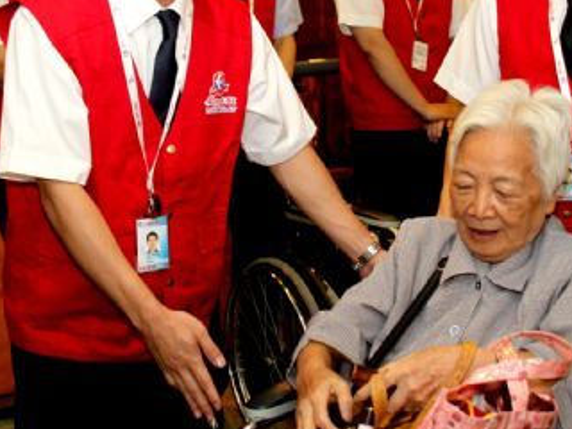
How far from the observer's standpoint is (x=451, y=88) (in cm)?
253

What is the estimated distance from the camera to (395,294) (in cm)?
201

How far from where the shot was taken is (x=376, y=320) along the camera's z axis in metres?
2.01

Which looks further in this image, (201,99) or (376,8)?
(376,8)

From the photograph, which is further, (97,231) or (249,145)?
(249,145)

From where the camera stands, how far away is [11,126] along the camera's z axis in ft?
5.98

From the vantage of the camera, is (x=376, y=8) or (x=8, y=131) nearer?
(x=8, y=131)

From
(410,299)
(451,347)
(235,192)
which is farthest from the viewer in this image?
(235,192)

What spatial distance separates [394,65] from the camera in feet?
12.1

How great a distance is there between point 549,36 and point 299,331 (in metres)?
1.00

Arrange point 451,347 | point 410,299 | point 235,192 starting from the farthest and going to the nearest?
point 235,192
point 410,299
point 451,347

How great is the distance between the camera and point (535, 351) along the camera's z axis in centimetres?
167

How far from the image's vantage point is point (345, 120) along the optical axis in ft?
15.9

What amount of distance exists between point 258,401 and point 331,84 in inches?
124

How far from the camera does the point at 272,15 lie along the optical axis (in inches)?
145

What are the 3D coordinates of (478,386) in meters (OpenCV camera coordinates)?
(0.24, 0.22, 1.47)

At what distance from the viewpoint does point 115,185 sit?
6.19 ft

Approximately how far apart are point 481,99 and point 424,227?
258 millimetres

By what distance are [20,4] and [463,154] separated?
0.77 metres

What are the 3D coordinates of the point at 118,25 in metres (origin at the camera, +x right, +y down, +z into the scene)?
(-0.27, -0.31, 1.89)

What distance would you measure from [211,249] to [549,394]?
740 millimetres

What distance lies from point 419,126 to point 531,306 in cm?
198

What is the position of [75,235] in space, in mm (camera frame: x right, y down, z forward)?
(-323, 31, 1800)
